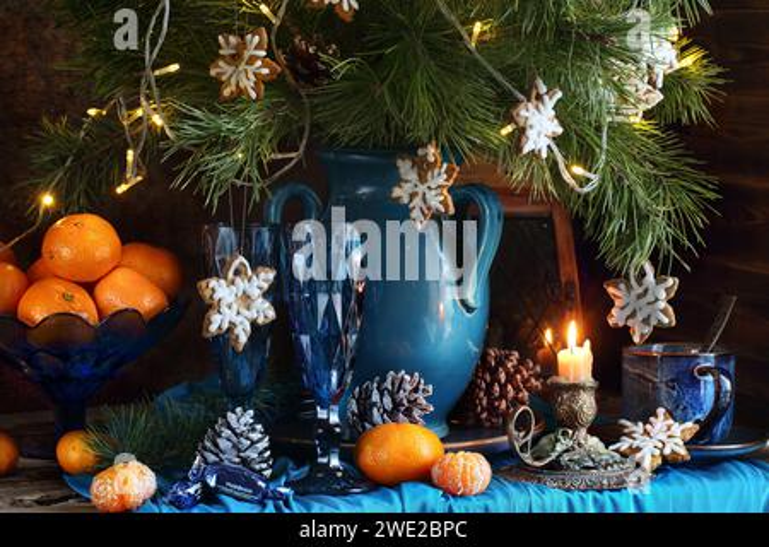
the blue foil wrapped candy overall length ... 0.1 m
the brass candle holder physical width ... 0.1 m
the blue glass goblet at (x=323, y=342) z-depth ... 1.5 m
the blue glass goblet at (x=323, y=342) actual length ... 0.2 m
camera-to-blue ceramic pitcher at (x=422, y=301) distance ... 1.6 m
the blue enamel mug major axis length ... 0.1 m
